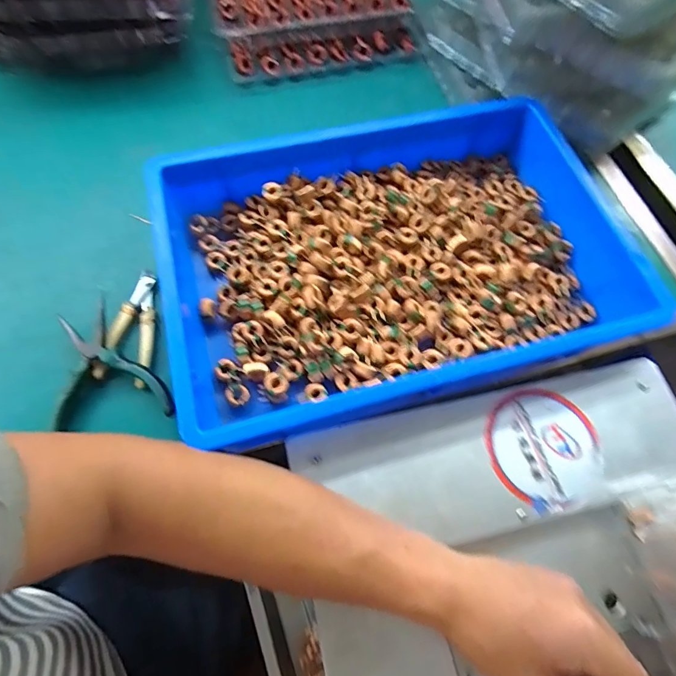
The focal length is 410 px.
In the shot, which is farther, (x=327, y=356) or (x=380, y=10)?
(x=380, y=10)

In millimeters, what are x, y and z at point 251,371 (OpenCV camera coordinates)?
(-83, 31, 386)

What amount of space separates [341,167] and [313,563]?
38.1 centimetres

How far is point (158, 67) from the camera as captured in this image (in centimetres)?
54.5

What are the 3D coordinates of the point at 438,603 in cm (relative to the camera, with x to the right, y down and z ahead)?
(6.3, 16.8, 27.0)

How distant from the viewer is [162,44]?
515 millimetres

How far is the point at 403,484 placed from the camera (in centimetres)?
34.2

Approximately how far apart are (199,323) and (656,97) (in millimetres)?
570

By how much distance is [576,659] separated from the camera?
0.249 m

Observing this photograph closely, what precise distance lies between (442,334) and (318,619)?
265 mm

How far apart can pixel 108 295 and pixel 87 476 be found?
0.225m

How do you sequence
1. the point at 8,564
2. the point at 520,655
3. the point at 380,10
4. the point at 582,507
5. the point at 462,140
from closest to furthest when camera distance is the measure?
the point at 8,564 < the point at 520,655 < the point at 582,507 < the point at 462,140 < the point at 380,10

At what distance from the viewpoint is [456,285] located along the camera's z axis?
438 mm

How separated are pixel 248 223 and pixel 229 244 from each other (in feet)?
0.102

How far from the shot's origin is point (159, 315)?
40.9cm

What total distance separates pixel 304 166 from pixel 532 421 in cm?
33.9

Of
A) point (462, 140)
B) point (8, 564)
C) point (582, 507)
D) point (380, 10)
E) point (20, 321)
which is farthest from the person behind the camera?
point (380, 10)

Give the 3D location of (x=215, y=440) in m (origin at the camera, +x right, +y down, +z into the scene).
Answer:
(-0.092, 0.075, 0.305)

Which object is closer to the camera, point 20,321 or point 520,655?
point 520,655

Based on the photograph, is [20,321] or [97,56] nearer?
[20,321]

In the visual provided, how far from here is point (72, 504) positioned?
0.245 m

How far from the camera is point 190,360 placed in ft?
1.283

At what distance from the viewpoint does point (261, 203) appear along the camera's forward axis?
0.438m
